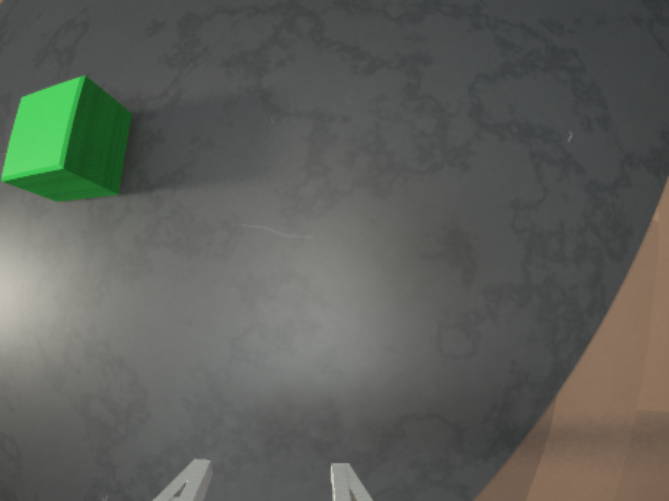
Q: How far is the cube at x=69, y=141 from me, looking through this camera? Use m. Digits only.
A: 0.108
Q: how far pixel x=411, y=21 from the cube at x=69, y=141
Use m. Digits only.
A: 0.136
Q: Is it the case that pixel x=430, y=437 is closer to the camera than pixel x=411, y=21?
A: yes
